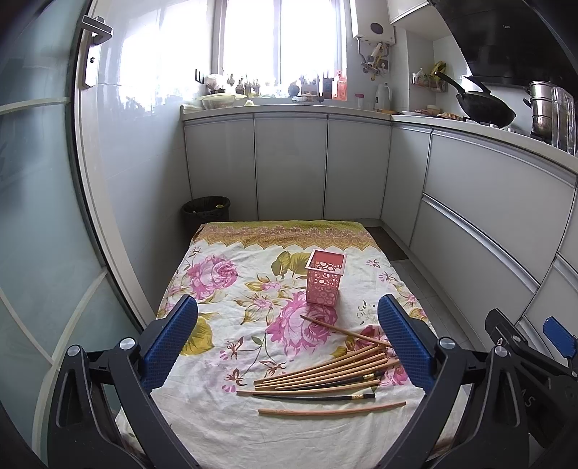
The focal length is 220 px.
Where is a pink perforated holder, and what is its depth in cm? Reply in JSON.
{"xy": [328, 287], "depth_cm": 45.2}
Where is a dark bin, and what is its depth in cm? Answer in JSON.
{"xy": [207, 214], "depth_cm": 97.2}
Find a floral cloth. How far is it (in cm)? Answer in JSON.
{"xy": [244, 272], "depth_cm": 57.8}
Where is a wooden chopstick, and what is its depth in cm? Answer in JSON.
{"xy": [285, 412], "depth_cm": 26.1}
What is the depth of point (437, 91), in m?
1.104
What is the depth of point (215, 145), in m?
1.098
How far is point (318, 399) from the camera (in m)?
0.283
